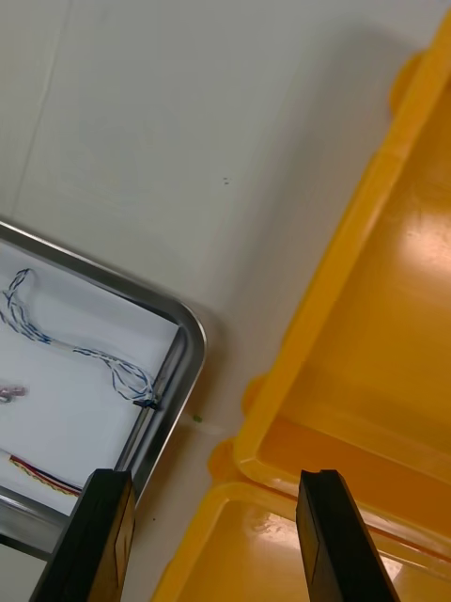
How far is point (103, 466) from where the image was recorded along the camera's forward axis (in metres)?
0.32

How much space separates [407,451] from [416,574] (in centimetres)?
12.8

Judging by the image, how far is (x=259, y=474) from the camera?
9.56 inches

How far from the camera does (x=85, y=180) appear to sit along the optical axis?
270 mm

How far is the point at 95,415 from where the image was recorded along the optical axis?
31.0 centimetres

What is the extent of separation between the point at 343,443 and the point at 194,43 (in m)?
0.32

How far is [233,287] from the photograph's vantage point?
0.933ft

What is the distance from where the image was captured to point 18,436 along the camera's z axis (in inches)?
12.50

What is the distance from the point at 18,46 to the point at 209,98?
0.14 m

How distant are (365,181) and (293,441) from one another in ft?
0.62

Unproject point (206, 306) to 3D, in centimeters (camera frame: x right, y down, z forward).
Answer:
(-0.9, 0.4, 28.8)

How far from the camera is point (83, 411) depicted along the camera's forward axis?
30.9cm

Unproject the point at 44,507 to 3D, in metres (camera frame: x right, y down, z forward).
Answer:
(-0.156, 0.187, 0.331)

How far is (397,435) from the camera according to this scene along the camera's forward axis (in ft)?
0.99

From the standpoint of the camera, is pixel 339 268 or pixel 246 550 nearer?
pixel 339 268

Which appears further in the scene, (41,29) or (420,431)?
(420,431)

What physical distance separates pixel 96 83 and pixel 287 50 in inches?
5.16

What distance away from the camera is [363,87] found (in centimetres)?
24.9

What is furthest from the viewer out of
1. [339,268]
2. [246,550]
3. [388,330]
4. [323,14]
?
[246,550]

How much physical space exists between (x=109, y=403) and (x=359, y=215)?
23.7cm

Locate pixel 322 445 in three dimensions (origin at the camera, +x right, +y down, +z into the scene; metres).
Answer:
(0.083, 0.114, 0.291)

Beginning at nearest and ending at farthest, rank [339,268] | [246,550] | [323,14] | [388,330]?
[339,268]
[323,14]
[388,330]
[246,550]
